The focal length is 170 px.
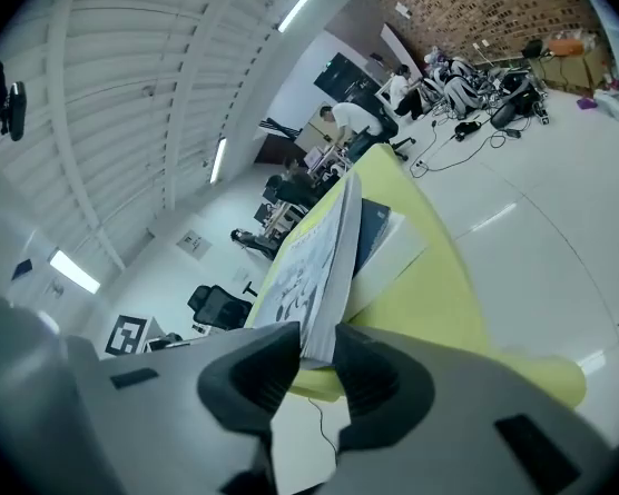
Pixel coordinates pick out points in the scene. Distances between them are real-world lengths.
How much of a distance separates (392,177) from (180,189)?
14.507ft

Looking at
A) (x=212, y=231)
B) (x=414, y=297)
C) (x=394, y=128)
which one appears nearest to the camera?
(x=414, y=297)

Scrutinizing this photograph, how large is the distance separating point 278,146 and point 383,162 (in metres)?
6.258

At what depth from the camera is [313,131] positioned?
5.152m

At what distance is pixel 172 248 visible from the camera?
2.919m

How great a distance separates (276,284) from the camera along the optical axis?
0.876ft

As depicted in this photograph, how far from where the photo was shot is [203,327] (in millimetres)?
2661

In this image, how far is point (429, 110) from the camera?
70.45 inches

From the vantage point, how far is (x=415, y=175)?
1.471m

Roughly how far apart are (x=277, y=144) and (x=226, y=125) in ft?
8.521

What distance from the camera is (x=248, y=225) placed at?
411.5 cm

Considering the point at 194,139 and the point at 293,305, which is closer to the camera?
the point at 293,305

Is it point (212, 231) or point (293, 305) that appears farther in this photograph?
point (212, 231)

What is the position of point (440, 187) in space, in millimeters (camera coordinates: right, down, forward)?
(1080, -495, 1122)

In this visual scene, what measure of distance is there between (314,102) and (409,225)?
7629 millimetres

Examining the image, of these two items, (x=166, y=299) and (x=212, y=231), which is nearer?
(x=166, y=299)

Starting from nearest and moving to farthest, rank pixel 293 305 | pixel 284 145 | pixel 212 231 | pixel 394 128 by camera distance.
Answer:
pixel 293 305, pixel 394 128, pixel 212 231, pixel 284 145

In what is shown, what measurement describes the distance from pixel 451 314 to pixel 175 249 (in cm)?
403.7

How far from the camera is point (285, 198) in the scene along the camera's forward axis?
2.244 meters

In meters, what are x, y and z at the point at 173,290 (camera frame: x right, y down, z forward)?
(-2.566, 0.825, 2.647)

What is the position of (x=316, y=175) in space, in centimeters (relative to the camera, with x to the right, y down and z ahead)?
(9.5, -99.8, 219.8)

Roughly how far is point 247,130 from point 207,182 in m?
1.764

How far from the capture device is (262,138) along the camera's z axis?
15.405 ft
